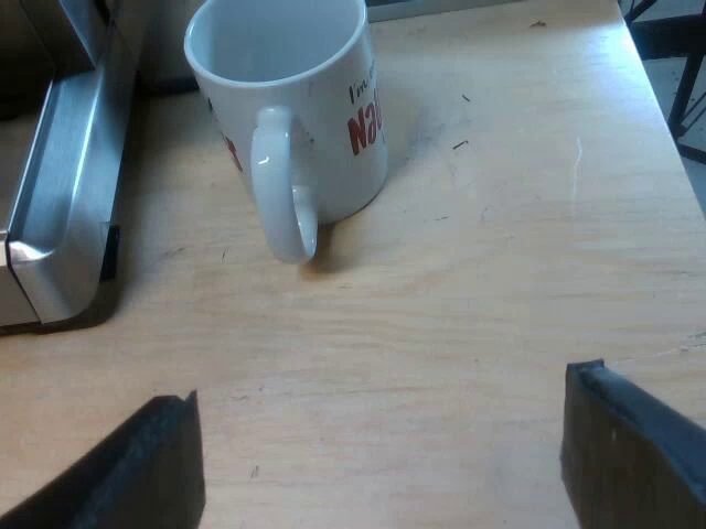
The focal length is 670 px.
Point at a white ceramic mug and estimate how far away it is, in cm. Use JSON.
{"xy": [320, 132], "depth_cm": 29.8}
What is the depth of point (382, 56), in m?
0.422
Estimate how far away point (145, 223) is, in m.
0.370
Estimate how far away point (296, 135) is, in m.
0.286
